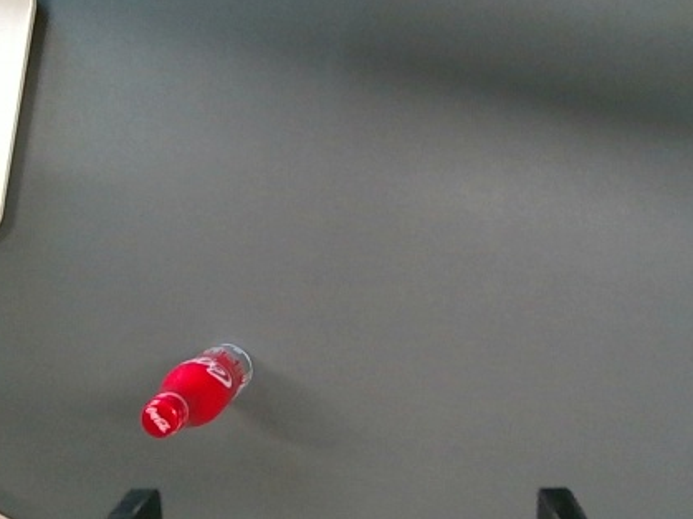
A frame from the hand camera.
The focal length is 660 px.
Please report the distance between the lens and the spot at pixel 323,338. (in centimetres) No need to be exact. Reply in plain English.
The distance from the camera to the spot at pixel 323,338 is 65 cm.
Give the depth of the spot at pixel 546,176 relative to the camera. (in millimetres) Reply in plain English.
The spot at pixel 546,176 appears at a camera distance of 625 mm.
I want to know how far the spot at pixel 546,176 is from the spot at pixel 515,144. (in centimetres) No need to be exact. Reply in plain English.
The estimated distance from the spot at pixel 515,144 to the spot at pixel 546,176 is 4 cm.
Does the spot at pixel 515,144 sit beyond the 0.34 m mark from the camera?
yes
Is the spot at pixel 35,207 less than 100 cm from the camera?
yes
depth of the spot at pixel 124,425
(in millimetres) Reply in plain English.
The spot at pixel 124,425 lies at roughly 673 mm from the camera.
